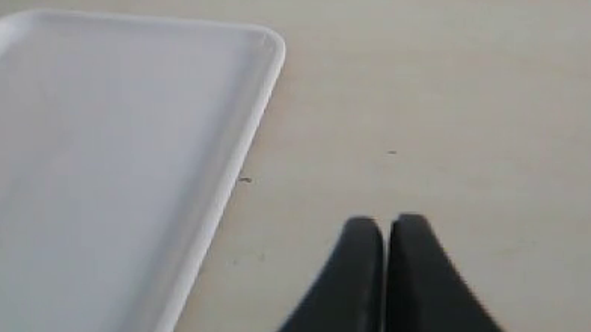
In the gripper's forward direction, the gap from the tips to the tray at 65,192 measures 9.0 inches.
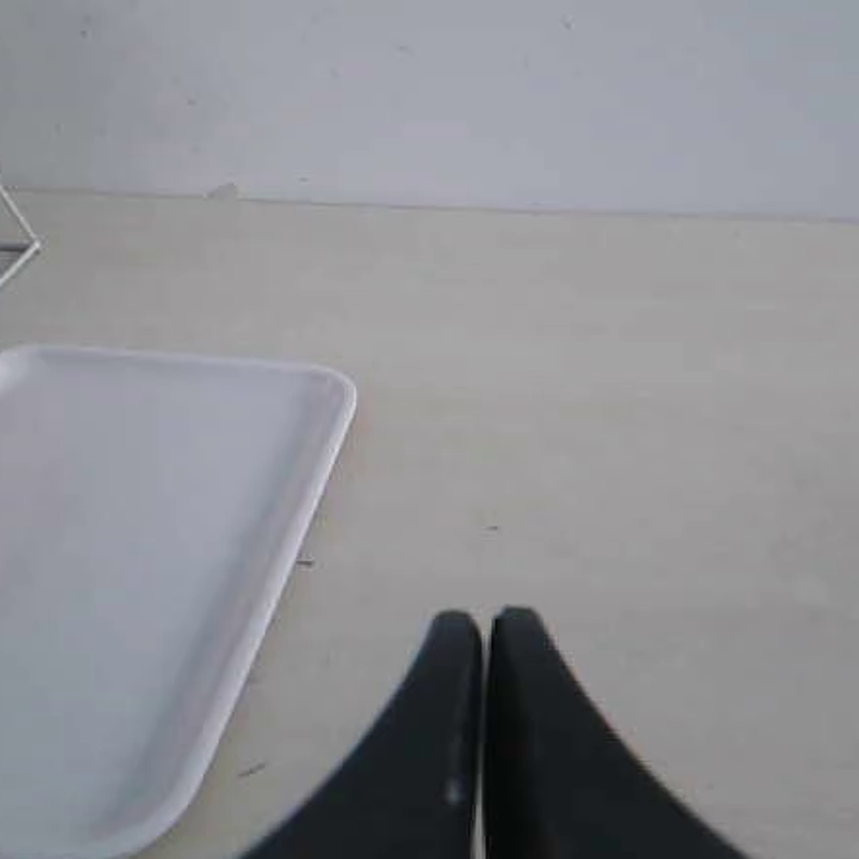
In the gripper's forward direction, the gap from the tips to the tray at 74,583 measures 8.9 inches.
